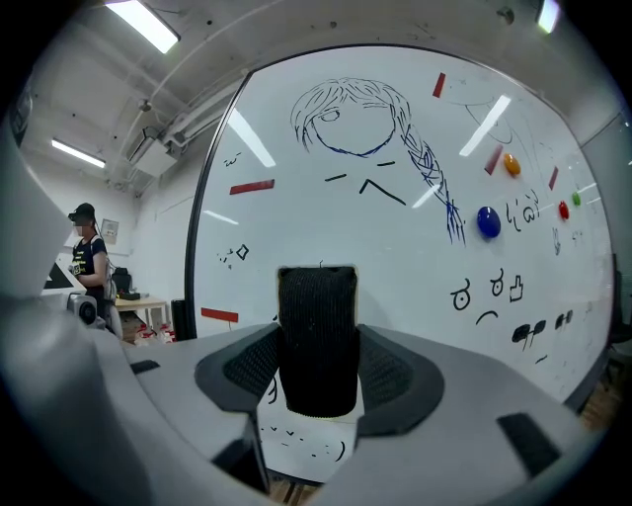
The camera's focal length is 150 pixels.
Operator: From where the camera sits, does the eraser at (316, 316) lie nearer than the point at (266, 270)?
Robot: Yep
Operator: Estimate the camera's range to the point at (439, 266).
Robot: 4.1in
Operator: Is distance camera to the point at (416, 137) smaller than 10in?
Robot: Yep
